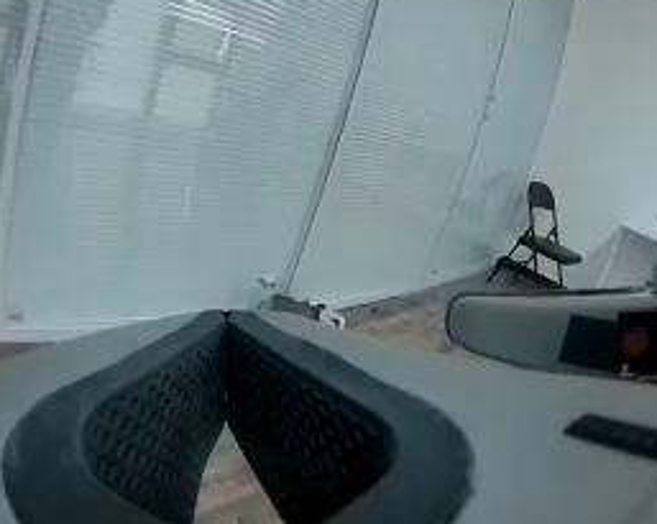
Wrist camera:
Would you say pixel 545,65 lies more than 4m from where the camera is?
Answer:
no
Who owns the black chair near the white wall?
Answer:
The photo doesn't show who owns that chair, so I can't tell.
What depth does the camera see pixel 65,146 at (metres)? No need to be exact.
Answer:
roughly 0.8m
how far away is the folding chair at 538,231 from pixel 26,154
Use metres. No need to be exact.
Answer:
roughly 3.5m
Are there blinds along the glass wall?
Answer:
Yes, there are blinds along the glass wall.
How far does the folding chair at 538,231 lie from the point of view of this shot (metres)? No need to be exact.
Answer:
roughly 3.2m
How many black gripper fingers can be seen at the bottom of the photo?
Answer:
Two gripper fingers.
